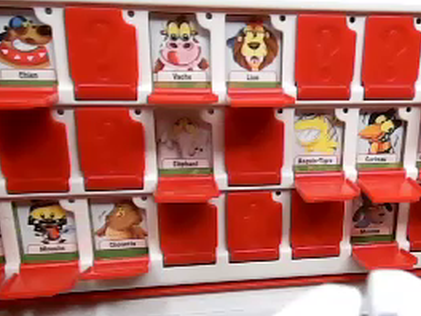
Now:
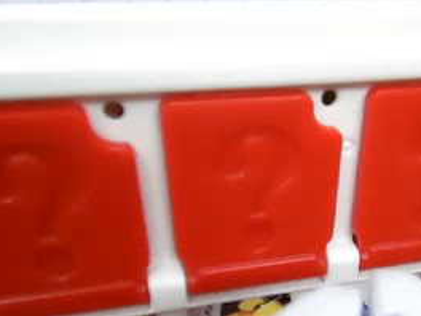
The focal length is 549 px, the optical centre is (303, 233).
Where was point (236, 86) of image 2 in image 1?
[389, 11]
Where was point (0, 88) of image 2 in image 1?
[325, 7]
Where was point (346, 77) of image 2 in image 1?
out of view
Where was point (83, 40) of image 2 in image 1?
out of view
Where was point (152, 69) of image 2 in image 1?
[366, 3]
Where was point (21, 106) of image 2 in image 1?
[327, 14]
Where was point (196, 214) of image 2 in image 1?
[371, 60]
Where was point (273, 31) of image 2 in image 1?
out of view
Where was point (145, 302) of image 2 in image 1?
[348, 96]
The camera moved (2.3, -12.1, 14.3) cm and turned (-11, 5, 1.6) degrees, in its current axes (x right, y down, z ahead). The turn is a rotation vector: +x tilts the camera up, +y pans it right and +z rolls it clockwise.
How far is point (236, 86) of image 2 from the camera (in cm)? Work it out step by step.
In image 1: (389, 11)
Lens distortion: small
Without the rotation = (389, 11) rotated by (11, -5, -1.6) degrees = (338, -123)
Parallax in y = -123 − 86 = -209 px
Pixels from centre = -123 − 233 = -356 px
Depth = (focal length × move down − pixels from centre × move ahead) / parallax = (549 × (-12.1) − (-356) × 14.3) / (-209) = (-6642.9 − (-5090.8)) / (-209) = -1552.1 / (-209) = 7.4 cm
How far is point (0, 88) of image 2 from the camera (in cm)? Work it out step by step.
In image 1: (325, 7)
Lens distortion: small
Without the rotation = (325, 7) rotated by (11, -5, -1.6) degrees = (268, -129)
Parallax in x = 268 − 0 = 268 px
Pixels from centre = 268 − 303 = -35 px
Depth = (focal length × move right − pixels from centre × move ahead) / parallax = (549 × 2.3 − (-35) × 14.3) / 268 = (1262.7 − (-500.5)) / 268 = 1763.2 / 268 = 6.6 cm
